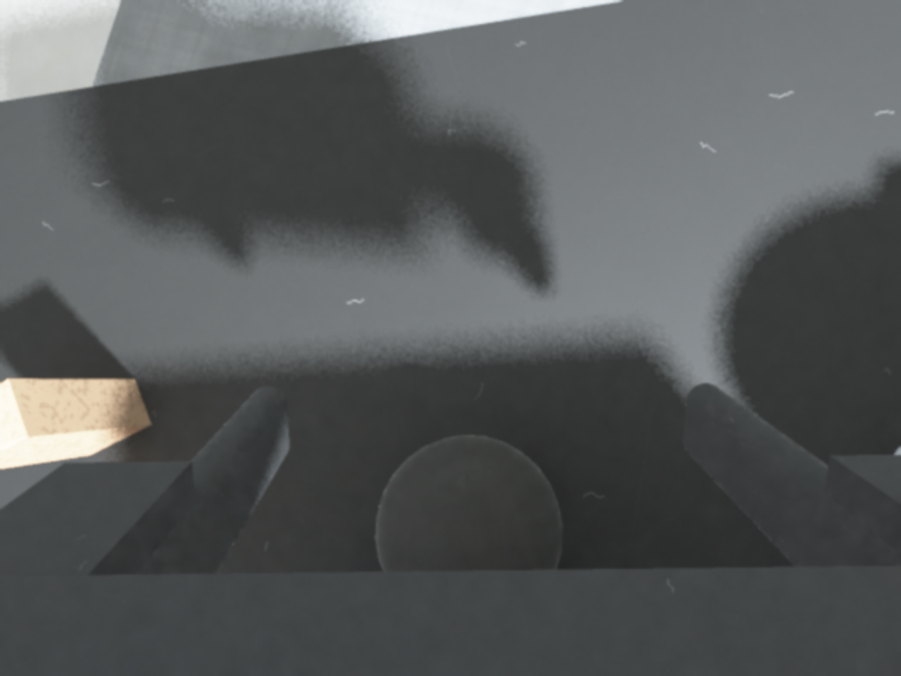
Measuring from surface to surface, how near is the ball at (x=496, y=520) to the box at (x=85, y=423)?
10 cm.
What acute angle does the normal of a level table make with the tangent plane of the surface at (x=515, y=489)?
39°.
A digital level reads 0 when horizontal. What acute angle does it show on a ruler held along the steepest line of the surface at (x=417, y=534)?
23°.
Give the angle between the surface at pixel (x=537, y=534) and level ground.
51°.
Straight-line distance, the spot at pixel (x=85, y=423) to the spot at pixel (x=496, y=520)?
14 cm.
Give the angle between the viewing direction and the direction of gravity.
11°.
